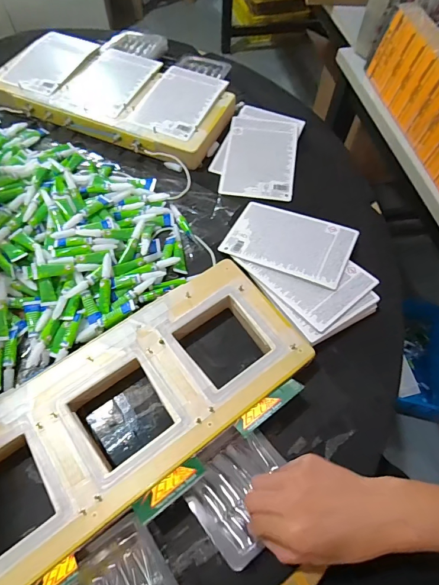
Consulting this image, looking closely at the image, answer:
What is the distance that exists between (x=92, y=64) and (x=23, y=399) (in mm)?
611

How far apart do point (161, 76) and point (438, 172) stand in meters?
0.503

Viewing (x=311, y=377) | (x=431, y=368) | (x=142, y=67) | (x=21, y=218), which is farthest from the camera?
(x=431, y=368)

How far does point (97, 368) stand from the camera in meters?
0.410

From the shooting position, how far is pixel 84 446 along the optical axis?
1.210 feet

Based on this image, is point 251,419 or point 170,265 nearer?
point 251,419

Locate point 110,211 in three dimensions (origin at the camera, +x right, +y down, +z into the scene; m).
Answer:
(-0.158, -0.118, 0.532)

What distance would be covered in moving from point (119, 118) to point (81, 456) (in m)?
0.520

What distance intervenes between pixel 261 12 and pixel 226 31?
229 millimetres

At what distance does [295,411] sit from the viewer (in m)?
0.429

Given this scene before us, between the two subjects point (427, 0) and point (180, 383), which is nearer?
point (180, 383)

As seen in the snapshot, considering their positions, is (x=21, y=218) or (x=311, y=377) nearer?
(x=311, y=377)

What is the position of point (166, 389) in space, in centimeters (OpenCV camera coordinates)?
(-5.8, 10.6, 40.1)

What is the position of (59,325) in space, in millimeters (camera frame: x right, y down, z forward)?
(-201, 42, 459)

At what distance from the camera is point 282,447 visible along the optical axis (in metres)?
0.410

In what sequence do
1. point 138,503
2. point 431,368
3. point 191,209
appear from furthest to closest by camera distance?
point 431,368 → point 191,209 → point 138,503

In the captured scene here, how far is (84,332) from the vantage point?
45.0cm

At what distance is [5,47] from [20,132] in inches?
12.35

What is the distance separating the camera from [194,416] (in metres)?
0.389

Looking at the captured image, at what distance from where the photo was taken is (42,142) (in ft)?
2.087

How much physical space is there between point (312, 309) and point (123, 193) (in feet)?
1.069

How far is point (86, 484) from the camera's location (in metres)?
0.355

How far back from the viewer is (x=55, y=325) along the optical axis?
45.5cm
